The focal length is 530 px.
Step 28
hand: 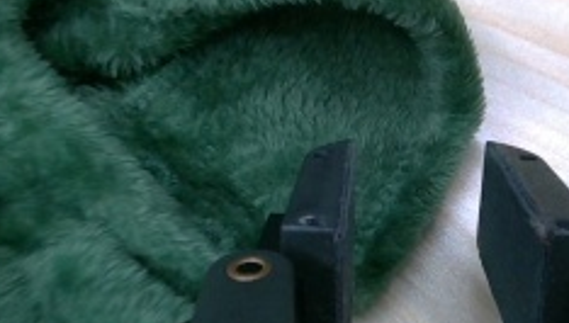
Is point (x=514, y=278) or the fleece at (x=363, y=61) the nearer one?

Point (x=514, y=278) is in front.

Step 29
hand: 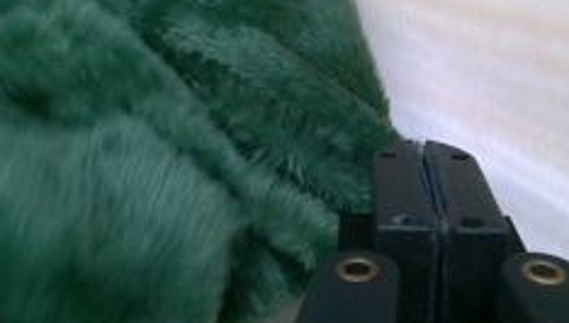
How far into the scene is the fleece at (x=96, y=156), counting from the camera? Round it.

Estimated at 4 inches.

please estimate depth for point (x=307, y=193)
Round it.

Roughly 4 inches.

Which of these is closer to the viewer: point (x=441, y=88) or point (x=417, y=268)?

Should be point (x=417, y=268).

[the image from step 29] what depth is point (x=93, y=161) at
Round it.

Its depth is about 4 inches.

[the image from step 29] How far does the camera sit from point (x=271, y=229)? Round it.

Depth: 4 inches.

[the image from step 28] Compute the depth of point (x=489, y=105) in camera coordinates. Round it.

The camera is 5 inches from point (x=489, y=105).

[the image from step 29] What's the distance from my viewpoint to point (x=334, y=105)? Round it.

Close to 4 inches.

